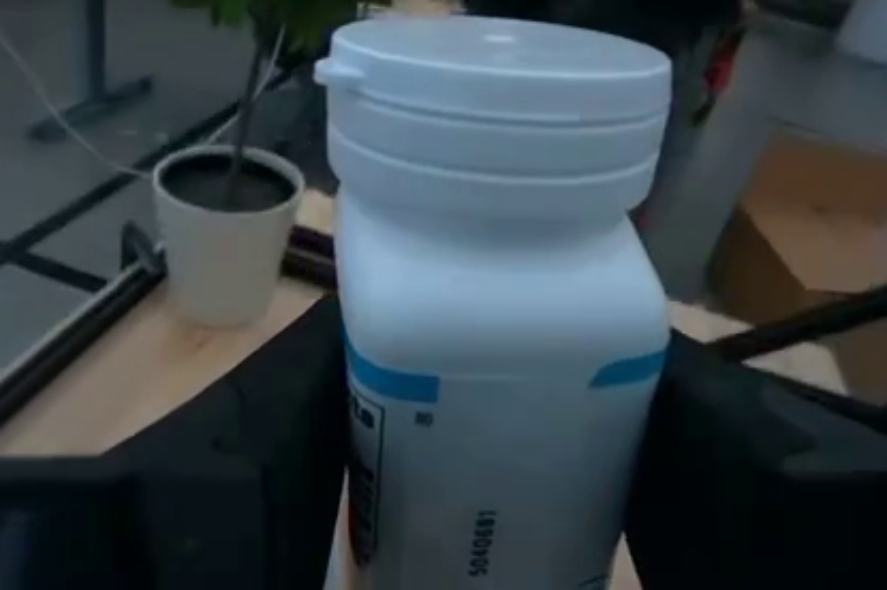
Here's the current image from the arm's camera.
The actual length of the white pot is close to 6.8 inches.
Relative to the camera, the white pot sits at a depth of 23.3 inches.
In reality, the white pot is 4.4 inches wide.
